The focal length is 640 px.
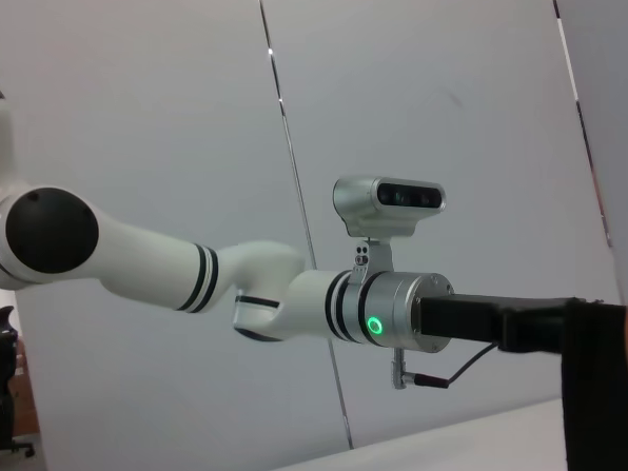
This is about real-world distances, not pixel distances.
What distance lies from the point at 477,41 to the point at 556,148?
0.188 metres

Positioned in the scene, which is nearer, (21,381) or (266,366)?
(266,366)

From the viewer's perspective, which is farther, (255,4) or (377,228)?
(255,4)

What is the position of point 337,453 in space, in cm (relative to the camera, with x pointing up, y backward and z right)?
(-28.6, -84.3, 3.1)

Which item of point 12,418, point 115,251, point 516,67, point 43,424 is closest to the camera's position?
point 115,251

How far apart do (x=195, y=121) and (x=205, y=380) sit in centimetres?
34.3

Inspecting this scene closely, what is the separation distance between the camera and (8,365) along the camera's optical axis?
4143 mm

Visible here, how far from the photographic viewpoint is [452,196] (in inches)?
35.04

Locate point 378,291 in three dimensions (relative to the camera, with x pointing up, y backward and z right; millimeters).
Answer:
(-43, -496, 50)

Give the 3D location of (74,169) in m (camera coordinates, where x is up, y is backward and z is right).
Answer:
(0.086, -0.825, -0.308)

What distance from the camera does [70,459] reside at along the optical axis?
0.815 metres

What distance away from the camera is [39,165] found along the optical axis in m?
0.820

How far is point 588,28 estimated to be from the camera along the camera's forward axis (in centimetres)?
86.0

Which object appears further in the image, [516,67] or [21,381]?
[21,381]

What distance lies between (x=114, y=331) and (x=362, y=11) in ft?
1.796

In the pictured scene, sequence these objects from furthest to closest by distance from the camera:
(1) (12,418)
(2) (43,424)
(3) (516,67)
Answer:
(1) (12,418) > (3) (516,67) > (2) (43,424)

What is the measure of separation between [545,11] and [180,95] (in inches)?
20.77

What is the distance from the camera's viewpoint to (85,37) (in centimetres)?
83.7

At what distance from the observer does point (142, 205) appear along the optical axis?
2.737ft

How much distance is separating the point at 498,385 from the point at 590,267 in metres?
0.212

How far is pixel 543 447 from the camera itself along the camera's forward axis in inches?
27.70

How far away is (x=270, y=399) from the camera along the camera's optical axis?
2.779 feet

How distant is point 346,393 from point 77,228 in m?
0.500
